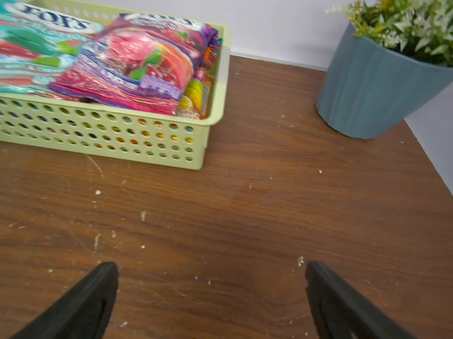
**Question:** Give the up/down error between the gripper's forward axis and the basket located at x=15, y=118, measured in the wrist camera view.
a. down 0.026 m
b. up 0.026 m
**Answer:** b

**Question:** Where is the blue-grey plant pot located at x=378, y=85 vertically relative to where my hand is pointing, in the wrist camera image?
a. up 0.051 m
b. down 0.051 m
**Answer:** a

**Question:** How far does the blue-grey plant pot sit to either side of the jaws?
a. left 0.211 m
b. right 0.211 m
**Answer:** b

**Question:** To get my fingers lined up with the basket, which way and how far do I move sideways?
a. right 0.200 m
b. left 0.200 m
**Answer:** b

